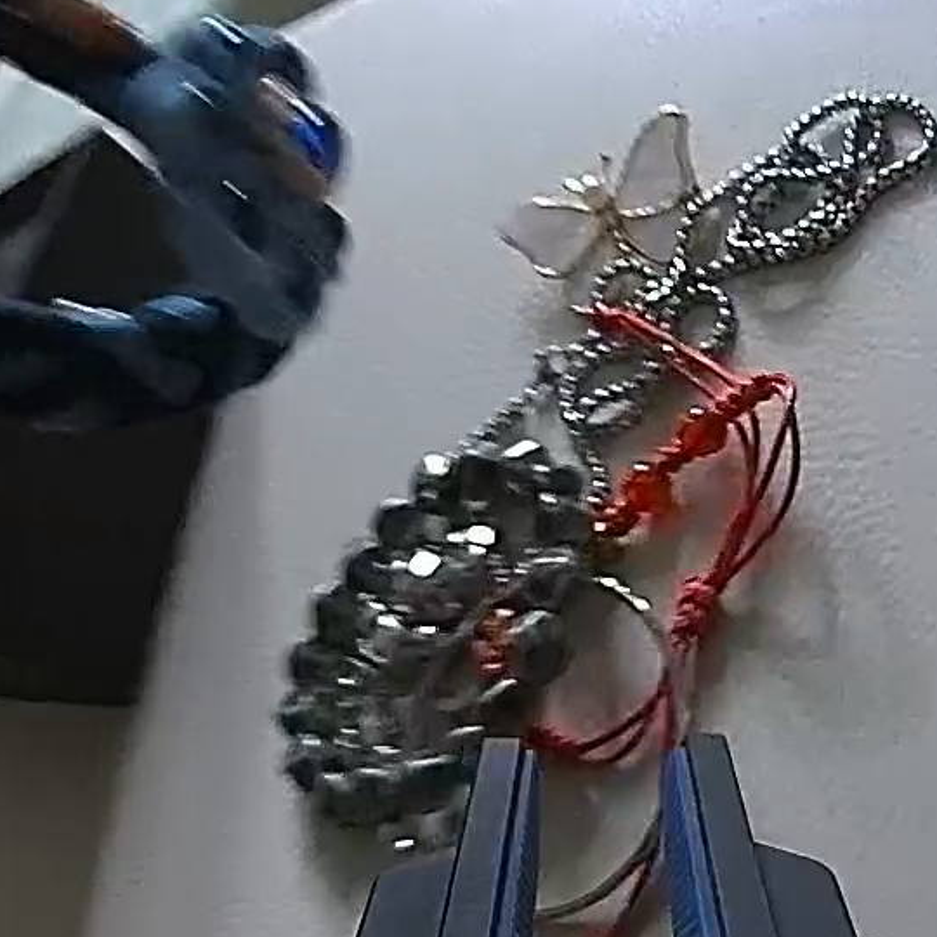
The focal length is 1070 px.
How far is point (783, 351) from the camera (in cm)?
15.8
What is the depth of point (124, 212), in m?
0.21
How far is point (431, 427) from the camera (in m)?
0.19
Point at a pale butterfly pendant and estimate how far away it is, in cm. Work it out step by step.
Location: (618, 210)
Endpoints: (538, 270), (691, 164)
Apparent size = √((691 - 538)² + (270 - 164)²) = 186 px
Real size ≈ 3.3 cm
Depth = focal length · real size / apparent size = 1070 · 3.3 / 186 = 19.0 cm
